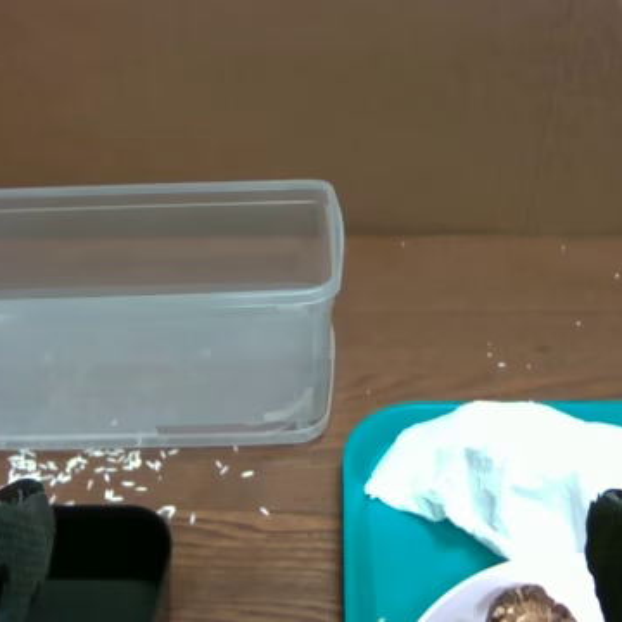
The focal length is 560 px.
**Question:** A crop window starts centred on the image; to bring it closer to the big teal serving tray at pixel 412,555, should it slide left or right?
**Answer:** right

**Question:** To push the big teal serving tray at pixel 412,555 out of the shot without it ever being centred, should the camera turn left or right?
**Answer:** left

